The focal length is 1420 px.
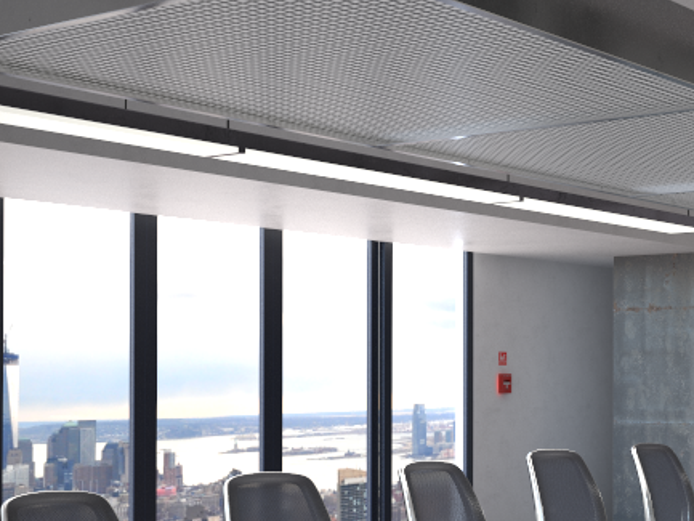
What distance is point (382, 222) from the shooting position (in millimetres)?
9502

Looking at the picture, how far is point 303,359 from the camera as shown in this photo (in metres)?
10.5

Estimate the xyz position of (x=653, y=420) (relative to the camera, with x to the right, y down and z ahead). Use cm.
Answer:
(256, 134, 1168)

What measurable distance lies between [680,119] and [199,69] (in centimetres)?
147

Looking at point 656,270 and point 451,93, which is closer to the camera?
point 451,93

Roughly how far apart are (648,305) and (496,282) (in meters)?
1.33

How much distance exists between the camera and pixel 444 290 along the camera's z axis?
462 inches

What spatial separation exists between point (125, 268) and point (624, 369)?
459 centimetres

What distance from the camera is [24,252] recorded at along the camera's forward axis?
29.0 feet

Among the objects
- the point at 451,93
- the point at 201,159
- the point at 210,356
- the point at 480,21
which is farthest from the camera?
the point at 210,356

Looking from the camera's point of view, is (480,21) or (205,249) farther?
(205,249)

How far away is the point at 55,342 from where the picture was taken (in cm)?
896

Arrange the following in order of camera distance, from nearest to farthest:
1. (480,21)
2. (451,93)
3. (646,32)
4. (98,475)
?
1. (480,21)
2. (646,32)
3. (451,93)
4. (98,475)

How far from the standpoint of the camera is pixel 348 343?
1092 cm

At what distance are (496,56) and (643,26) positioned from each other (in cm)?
37

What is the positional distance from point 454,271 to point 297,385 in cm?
202

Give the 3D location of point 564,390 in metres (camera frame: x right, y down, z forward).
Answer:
(2.00, 1.19, 12.94)

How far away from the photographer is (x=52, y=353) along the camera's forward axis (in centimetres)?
894

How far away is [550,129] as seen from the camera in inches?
176

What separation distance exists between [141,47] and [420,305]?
8.12m

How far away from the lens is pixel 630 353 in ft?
38.9

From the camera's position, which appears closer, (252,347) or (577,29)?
(577,29)

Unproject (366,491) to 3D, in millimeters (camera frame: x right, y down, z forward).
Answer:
(146, 1785, 10988)
